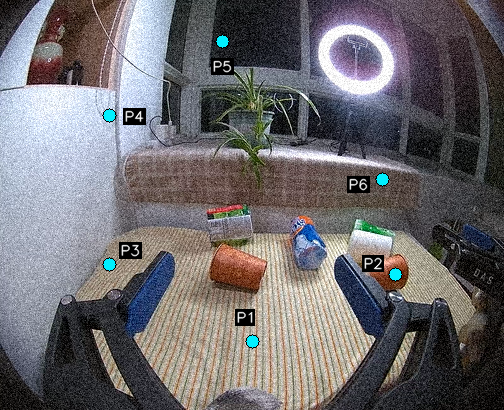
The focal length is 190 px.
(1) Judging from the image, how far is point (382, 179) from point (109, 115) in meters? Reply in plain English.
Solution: Measured point to point, point (382, 179) and point (109, 115) are 0.801 m apart.
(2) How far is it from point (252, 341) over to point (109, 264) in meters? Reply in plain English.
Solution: The distance separating point (252, 341) and point (109, 264) is roughly 0.337 m.
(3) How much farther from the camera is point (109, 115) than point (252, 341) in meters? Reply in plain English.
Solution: The depth of point (109, 115) exceeds that of point (252, 341) by 0.161 m.
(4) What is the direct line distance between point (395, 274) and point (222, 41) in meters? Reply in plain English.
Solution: Measured in 3D, the distance from point (395, 274) to point (222, 41) is 1.435 m.
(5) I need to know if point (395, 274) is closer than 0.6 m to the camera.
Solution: Yes.
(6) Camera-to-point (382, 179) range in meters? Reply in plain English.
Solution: The camera is separated from point (382, 179) by 0.488 m.
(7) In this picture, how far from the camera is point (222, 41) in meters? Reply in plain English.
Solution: The camera sees point (222, 41) at a depth of 0.943 m.
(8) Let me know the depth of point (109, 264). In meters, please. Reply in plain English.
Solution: The scene depth at point (109, 264) is 0.325 m.
